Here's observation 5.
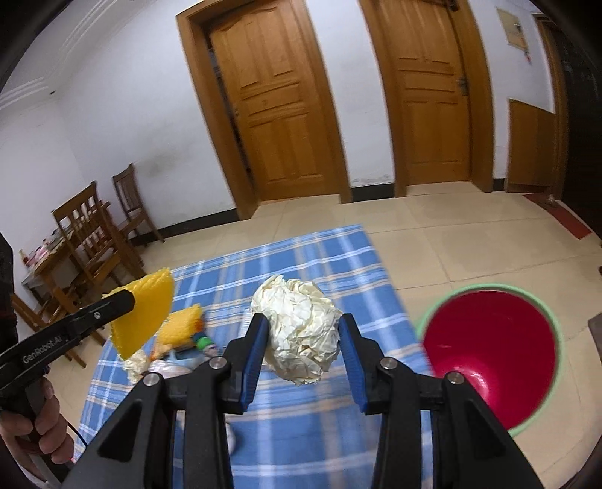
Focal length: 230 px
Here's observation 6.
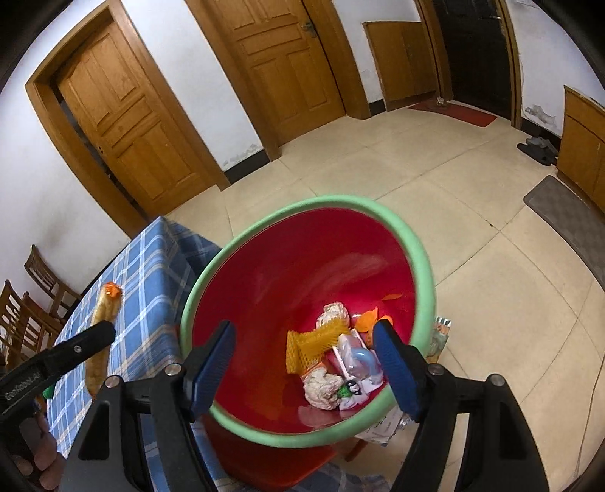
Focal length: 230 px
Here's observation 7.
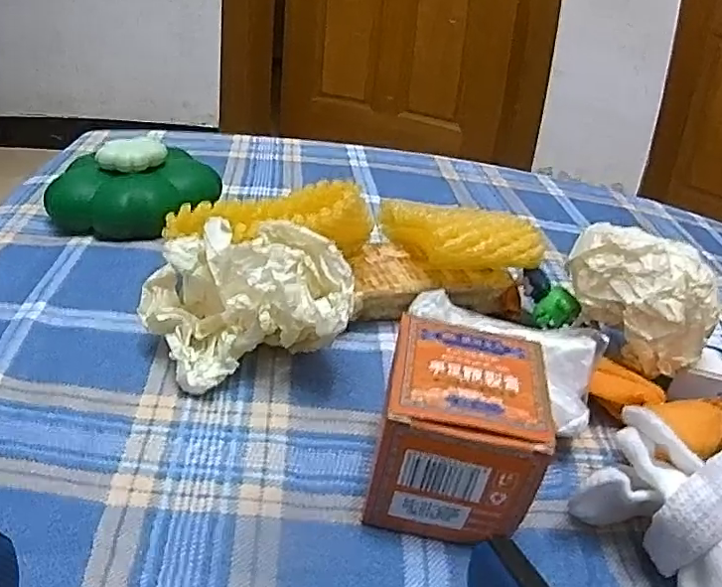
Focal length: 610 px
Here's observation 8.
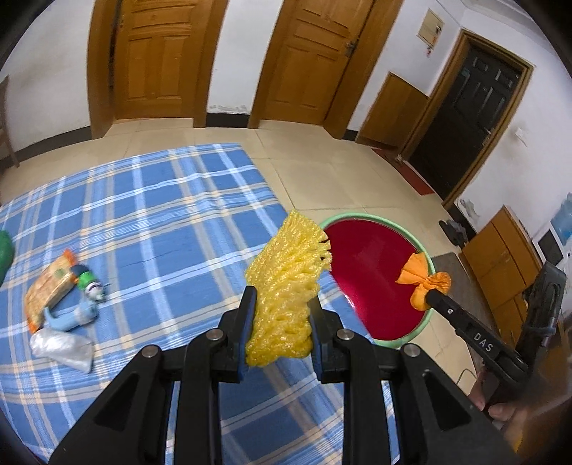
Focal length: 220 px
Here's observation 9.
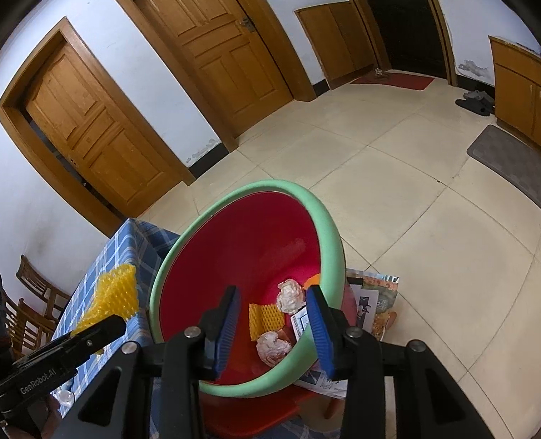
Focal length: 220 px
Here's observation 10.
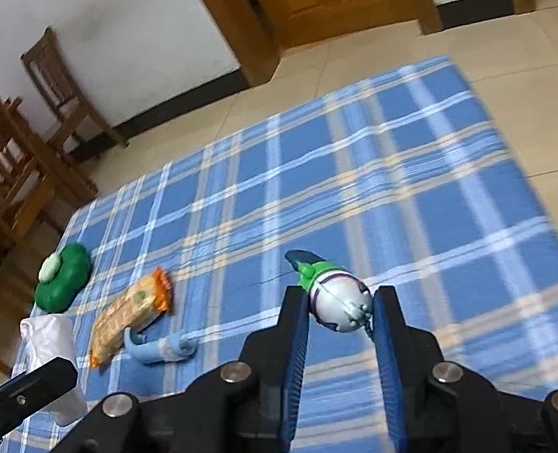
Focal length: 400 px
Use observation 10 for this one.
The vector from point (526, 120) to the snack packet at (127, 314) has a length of 110.8 cm.
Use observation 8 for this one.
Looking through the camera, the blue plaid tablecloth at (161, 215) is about 24.1 cm away.
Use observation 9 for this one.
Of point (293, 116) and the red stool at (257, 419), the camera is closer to the red stool at (257, 419).
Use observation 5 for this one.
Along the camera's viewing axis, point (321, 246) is 42.0 cm out.
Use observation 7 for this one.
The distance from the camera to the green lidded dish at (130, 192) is 28.2 cm.
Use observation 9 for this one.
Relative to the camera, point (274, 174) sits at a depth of 126.7 cm.
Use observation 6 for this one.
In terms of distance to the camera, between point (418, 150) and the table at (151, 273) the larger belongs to point (418, 150).
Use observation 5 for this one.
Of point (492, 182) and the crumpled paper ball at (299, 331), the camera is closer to the crumpled paper ball at (299, 331).
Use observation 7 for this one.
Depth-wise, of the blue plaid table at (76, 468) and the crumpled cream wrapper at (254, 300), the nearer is the blue plaid table.
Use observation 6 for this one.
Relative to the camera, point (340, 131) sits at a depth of 162.9 cm.
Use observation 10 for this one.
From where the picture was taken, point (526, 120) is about 94.0 cm away.
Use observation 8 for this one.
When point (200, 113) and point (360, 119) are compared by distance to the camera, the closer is point (200, 113).
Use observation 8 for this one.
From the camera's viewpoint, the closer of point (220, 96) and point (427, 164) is point (220, 96).
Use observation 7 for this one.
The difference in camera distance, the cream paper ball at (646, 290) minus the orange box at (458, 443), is 7.0 cm.
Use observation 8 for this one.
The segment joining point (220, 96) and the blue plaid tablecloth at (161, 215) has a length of 153.2 cm.
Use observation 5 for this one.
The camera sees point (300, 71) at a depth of 131.9 cm.
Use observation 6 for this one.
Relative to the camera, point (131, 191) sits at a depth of 158.6 cm.
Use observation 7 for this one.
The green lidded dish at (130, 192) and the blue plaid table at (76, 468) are 16.0 cm apart.
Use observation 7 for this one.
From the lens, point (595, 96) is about 164.0 cm away.
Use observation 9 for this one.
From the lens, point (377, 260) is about 66.7 cm away.
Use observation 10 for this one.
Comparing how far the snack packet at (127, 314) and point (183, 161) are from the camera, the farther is point (183, 161).
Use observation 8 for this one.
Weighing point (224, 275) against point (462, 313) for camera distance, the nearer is point (462, 313).
